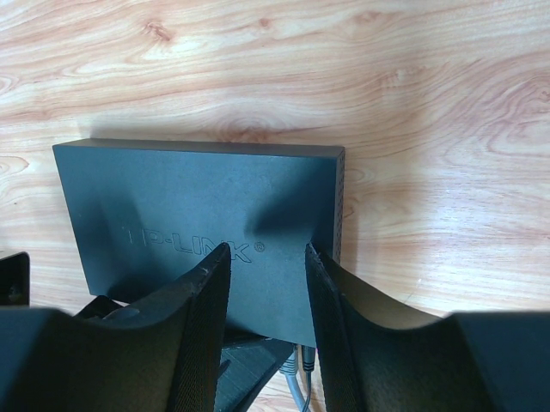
Q: Estimate how far pixel (485, 349) lies from the TP-Link switch seen at (198, 197) in the physical scene. In centimeters, please. Number only.
A: 14.3
Q: What depth does the camera see the TP-Link switch seen at (198, 197) at (centimeters)? Number only.
A: 16.2
Q: distance camera pixel (485, 349)
In centimeters, please. Number only.
A: 3.2
Q: Which is closest to the camera between pixel (452, 373) and pixel (454, 216)?
A: pixel (452, 373)
